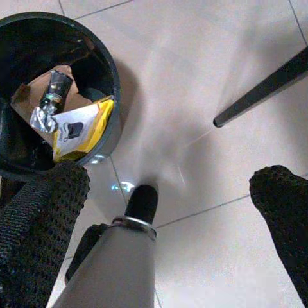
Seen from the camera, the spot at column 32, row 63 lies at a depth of 19.0 inches.
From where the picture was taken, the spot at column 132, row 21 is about 24.1 inches away.
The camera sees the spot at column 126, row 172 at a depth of 24.0 inches.
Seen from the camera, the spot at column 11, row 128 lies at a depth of 19.4 inches.
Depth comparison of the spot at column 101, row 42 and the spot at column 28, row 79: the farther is the spot at column 28, row 79.
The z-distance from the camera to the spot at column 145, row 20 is 24.1 inches.
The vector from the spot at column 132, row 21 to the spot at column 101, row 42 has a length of 10.7 inches.
